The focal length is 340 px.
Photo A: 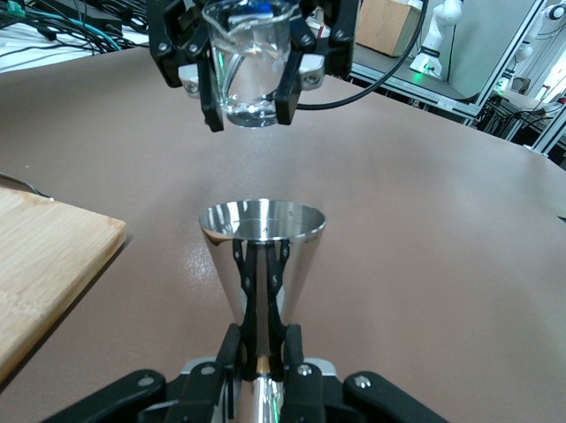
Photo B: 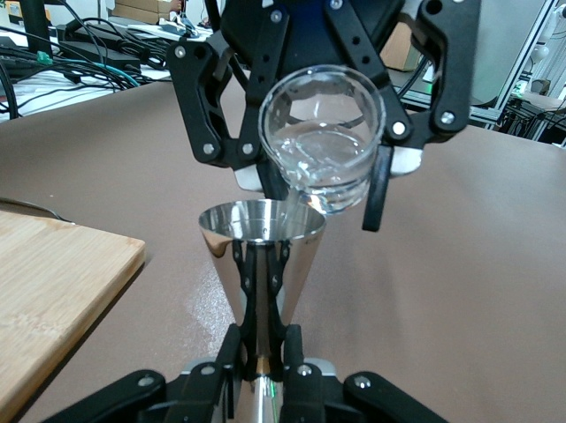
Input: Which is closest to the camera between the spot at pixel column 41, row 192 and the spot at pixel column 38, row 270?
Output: spot at pixel column 38, row 270
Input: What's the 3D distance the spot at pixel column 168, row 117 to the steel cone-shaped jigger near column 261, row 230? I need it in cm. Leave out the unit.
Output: 50.9
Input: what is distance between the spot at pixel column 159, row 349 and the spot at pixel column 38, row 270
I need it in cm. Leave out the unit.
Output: 9.6
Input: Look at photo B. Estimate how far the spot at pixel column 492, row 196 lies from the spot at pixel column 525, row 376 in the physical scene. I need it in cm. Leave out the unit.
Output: 40.0
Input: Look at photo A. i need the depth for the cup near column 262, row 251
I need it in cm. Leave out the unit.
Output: 11.2
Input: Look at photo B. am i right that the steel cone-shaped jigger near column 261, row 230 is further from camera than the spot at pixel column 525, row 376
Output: no
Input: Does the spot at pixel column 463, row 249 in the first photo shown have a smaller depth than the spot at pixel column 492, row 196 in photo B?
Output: yes
